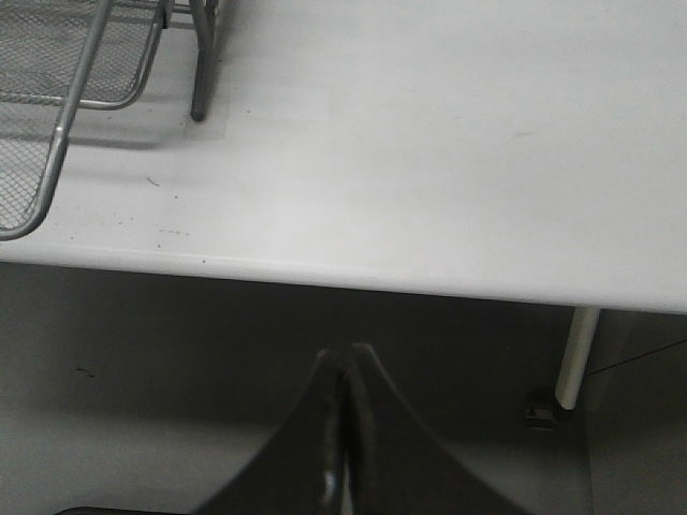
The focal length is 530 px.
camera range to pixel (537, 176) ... 385 mm
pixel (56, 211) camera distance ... 364 mm
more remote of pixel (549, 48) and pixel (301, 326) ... Pixel (301, 326)
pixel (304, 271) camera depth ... 354 mm
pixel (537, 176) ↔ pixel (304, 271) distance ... 183 mm
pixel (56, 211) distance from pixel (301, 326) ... 692 mm
